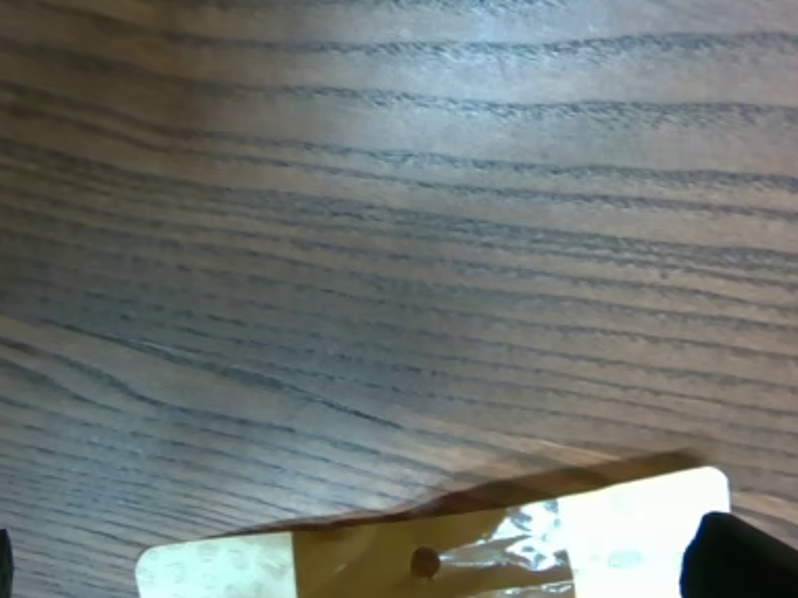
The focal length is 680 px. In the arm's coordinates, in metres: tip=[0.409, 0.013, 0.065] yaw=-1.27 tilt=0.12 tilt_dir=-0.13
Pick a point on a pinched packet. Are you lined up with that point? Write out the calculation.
Pinched packet: at (517, 594)
Going straight down, the gripper lands at: (303, 352)
Offset right in the image ≈ 0.054 m
Offset up in the image ≈ -0.061 m
Image right, in the arm's axes = (cos(yaw), sin(yaw)) = (cos(-1.27), sin(-1.27)) = (0.296, -0.955)
Image up, in the arm's axes = (-sin(yaw), cos(yaw)) = (0.955, 0.296)
Move = offset right × image right + offset up × image up = 0.054 × (0.296, -0.955) + (-0.061) × (0.955, 0.296) = (-0.042, -0.070) m
Goal = tip + move = (0.409, 0.013) + (-0.042, -0.070) = (0.367, -0.057) m
Distance to move = √((-0.042)² + (-0.070)²) = 0.082 m
Lined up (within 0.02 m)? 0.082 ≥ 0.02, so no
